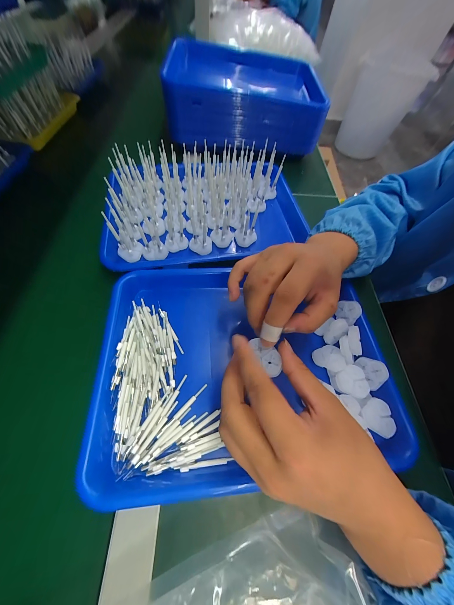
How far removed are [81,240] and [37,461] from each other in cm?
62.4

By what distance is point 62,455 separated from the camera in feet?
1.979

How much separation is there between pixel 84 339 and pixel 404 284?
0.842m

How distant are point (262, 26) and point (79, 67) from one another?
1.838 feet

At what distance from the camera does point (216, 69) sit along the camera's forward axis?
47.8 cm

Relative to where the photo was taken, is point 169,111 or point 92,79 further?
point 92,79

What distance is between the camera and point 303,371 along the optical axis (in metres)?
0.178

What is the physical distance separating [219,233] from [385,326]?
0.974 ft

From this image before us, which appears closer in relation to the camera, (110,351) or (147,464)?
(147,464)

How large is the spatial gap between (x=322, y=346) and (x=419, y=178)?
0.264m

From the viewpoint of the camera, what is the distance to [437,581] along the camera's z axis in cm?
13.0

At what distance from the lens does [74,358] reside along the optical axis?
2.258ft

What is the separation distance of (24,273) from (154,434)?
674 mm

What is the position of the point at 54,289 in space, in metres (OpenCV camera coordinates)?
(-0.530, -0.039, 0.647)

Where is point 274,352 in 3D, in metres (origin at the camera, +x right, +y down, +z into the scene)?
(0.044, 0.046, 0.193)

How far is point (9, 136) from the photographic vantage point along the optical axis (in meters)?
0.431

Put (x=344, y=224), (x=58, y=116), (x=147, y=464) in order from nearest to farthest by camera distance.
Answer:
1. (x=147, y=464)
2. (x=344, y=224)
3. (x=58, y=116)

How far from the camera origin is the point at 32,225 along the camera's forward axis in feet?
1.843

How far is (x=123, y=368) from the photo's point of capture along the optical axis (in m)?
0.237

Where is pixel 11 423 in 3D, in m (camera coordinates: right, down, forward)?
(-0.588, 0.332, 0.576)

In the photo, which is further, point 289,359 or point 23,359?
point 23,359

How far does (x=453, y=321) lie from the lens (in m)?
0.289

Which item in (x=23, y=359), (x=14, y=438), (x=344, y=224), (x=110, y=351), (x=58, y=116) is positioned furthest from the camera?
(x=23, y=359)
